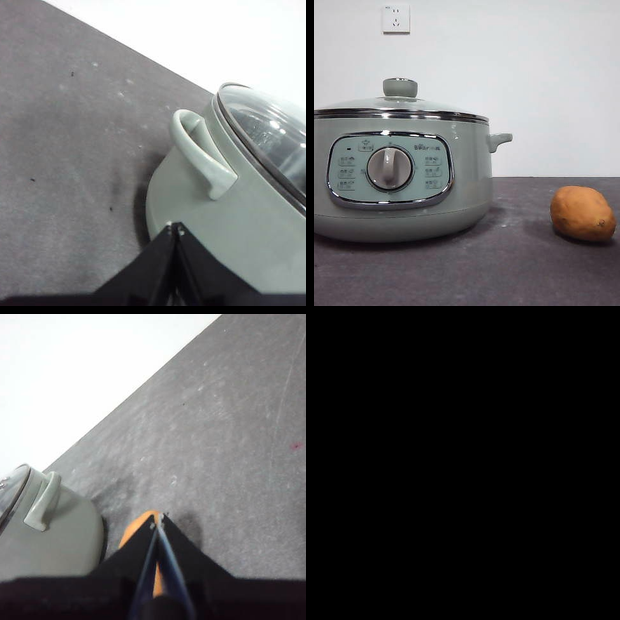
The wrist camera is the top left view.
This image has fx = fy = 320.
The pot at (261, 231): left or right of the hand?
Right.

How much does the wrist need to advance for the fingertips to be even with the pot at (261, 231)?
0.056m.

